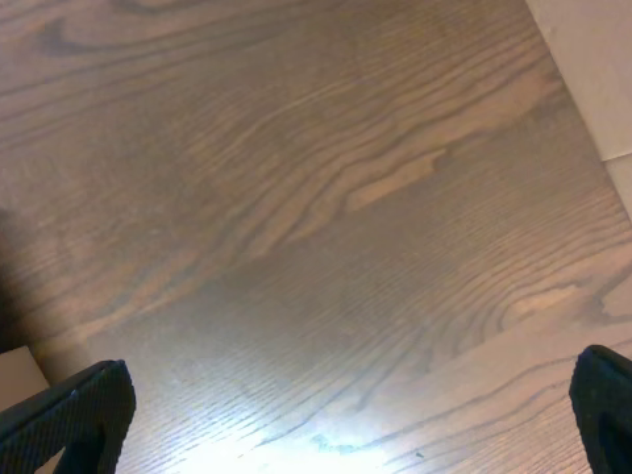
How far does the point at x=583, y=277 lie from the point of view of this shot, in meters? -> 0.440 m
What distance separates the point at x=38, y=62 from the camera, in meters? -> 0.412 m
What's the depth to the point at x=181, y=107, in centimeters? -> 41.9 cm
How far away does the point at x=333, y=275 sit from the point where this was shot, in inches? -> 16.7 in
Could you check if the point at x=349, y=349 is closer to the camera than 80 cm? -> yep
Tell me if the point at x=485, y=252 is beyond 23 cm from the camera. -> yep
